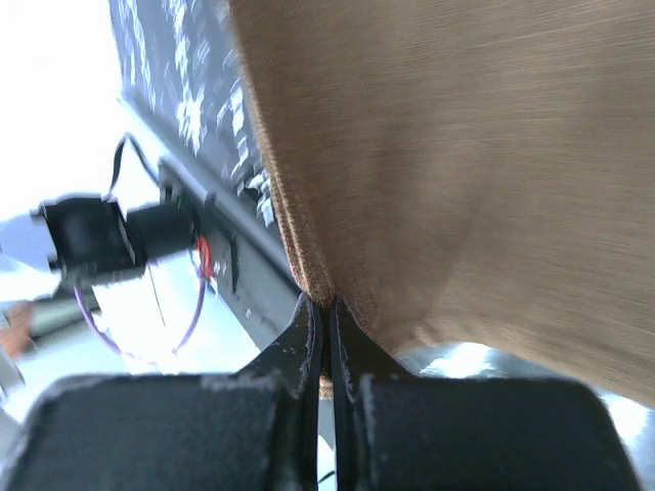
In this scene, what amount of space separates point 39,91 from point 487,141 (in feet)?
2.105

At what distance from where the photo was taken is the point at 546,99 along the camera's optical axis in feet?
0.402

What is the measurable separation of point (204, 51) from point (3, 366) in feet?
2.457

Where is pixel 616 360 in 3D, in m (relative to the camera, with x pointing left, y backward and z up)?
(-0.097, -0.135, -0.038)

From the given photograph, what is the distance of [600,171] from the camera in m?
0.124

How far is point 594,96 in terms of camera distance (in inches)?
4.55

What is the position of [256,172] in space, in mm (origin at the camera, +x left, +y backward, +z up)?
(57, -301, 58)

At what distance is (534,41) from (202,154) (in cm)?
32.7

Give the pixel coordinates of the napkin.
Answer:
(462, 154)

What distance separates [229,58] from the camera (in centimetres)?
28.0

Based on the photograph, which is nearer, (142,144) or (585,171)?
(585,171)

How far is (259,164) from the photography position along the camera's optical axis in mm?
294

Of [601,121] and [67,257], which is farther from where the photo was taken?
[67,257]

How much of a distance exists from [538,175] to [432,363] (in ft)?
0.339

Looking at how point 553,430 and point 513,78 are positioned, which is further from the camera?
point 513,78

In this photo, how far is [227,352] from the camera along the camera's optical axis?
0.530 metres

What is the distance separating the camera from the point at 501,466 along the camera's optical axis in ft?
0.095

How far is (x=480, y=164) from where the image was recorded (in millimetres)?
144
